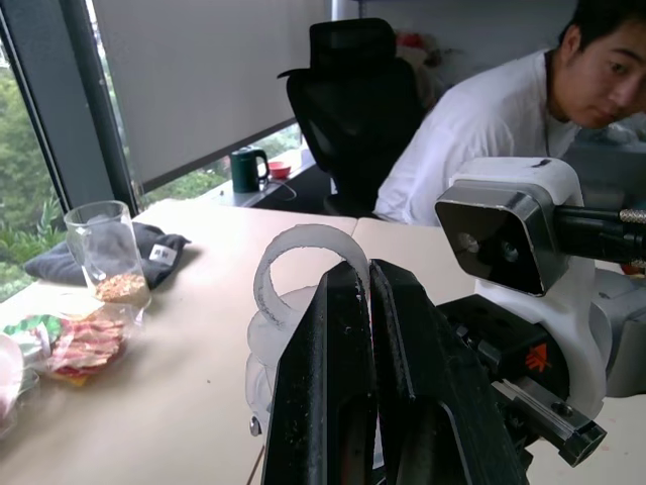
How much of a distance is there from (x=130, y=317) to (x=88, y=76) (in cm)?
60.8

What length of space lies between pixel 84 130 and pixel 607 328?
918 mm

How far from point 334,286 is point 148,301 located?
0.45 m

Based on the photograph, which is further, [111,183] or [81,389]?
[111,183]

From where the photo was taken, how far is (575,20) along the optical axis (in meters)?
0.75

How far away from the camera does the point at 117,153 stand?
823 millimetres

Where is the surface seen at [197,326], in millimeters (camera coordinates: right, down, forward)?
(-139, 91, 437)

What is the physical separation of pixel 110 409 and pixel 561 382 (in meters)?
0.35

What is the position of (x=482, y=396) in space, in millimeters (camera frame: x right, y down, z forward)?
(24, 23, 61)

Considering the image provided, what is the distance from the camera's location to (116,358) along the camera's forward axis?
38.9cm

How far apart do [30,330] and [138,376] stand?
4.51 inches

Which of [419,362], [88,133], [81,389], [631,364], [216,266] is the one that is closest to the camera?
[419,362]

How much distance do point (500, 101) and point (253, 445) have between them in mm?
800

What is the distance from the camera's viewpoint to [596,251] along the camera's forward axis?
0.12m

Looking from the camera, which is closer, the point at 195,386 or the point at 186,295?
the point at 195,386

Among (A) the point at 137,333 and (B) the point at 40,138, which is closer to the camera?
(A) the point at 137,333

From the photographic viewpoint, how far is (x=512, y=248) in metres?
0.13

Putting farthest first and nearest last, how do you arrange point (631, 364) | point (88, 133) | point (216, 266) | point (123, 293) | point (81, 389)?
point (88, 133) > point (216, 266) > point (123, 293) > point (81, 389) > point (631, 364)

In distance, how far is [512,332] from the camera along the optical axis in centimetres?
13.7

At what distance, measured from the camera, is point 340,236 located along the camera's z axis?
10.7cm

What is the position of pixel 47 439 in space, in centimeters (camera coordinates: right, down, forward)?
(-22.0, 15.5, 31.4)

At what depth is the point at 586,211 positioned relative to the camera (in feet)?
0.38

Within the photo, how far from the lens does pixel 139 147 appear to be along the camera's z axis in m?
0.89
